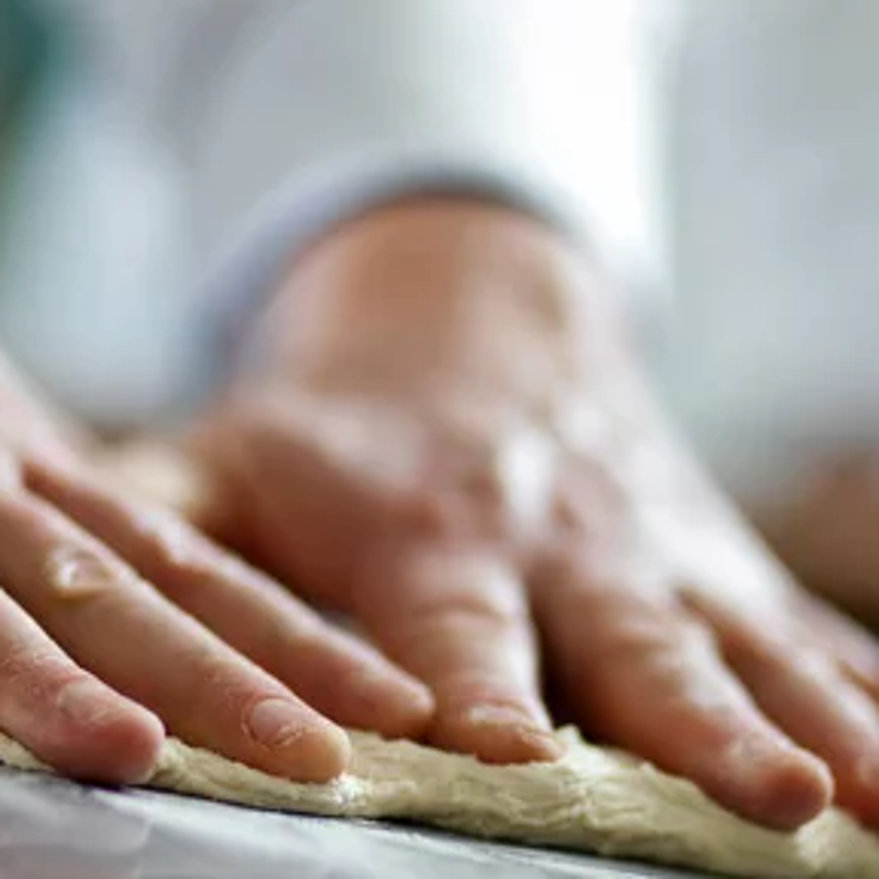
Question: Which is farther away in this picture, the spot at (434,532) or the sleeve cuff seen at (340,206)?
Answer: sleeve cuff seen at (340,206)

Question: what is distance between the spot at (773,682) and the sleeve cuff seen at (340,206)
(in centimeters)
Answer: 18.8

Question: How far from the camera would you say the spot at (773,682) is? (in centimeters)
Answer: 42.1

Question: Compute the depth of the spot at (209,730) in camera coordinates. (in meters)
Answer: 0.357

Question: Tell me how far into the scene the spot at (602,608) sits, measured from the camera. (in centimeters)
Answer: 42.6

